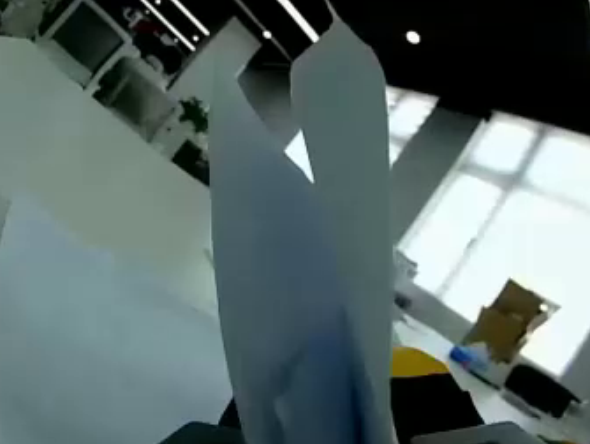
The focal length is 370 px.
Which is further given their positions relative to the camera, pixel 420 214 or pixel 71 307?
pixel 420 214

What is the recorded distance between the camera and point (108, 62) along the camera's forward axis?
1.79 metres

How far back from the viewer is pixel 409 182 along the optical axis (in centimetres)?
337.1

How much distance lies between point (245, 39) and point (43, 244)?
6061mm

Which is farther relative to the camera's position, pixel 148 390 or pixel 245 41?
pixel 245 41

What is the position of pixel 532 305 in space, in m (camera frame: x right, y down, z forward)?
(1.084, 0.435, 1.450)

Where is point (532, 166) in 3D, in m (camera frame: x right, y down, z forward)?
(1.966, -0.407, 2.602)

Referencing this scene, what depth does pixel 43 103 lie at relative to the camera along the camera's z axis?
0.41 metres

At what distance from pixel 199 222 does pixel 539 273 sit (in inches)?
99.18

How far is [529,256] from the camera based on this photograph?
2.33 metres

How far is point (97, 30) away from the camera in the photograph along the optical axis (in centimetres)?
162.7

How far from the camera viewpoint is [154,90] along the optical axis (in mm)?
2153

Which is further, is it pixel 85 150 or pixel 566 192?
pixel 566 192

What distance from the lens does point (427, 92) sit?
3.77m

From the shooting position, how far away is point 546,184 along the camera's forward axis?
2461 mm

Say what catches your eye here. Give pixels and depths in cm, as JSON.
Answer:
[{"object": "flat sheet", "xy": [88, 384], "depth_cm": 13.9}]

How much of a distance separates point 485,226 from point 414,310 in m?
0.88

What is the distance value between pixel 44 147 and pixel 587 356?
107.09 inches
